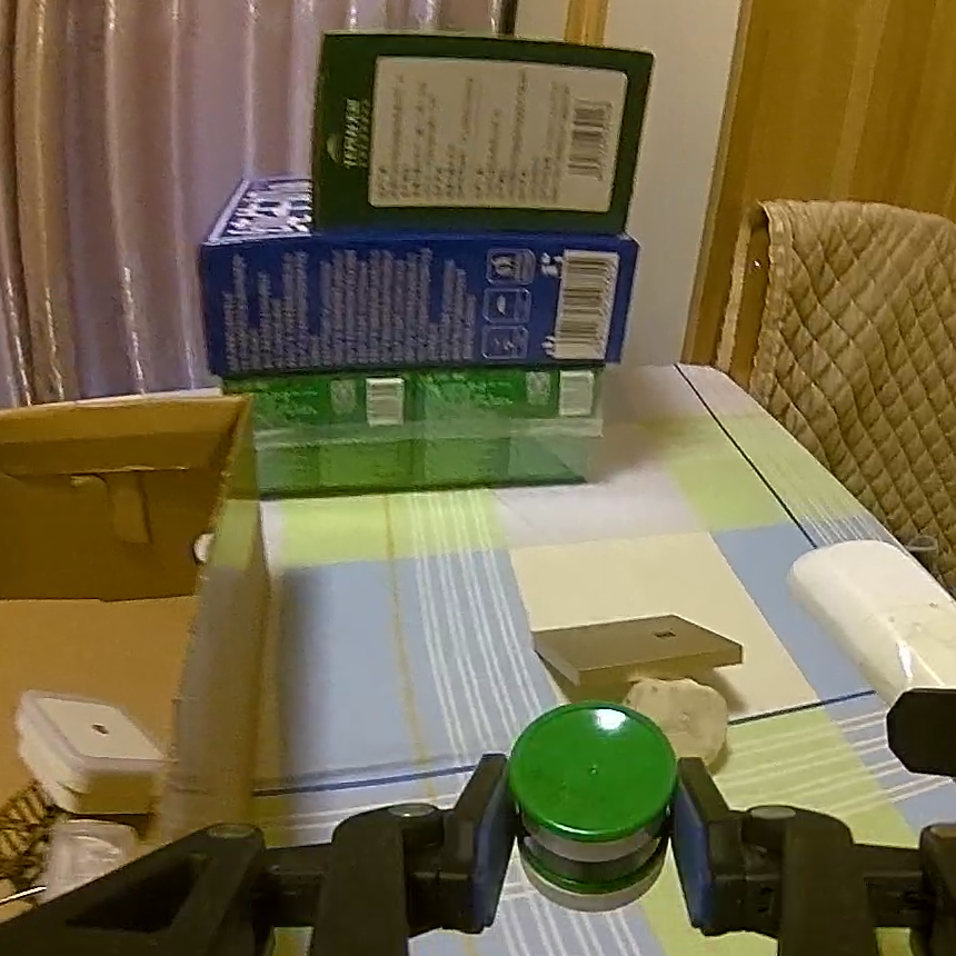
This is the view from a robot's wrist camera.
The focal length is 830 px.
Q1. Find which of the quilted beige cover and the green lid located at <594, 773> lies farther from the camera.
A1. quilted beige cover

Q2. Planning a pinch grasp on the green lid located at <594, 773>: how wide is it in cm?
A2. 2.8

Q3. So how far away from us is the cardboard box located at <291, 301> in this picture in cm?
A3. 46.7

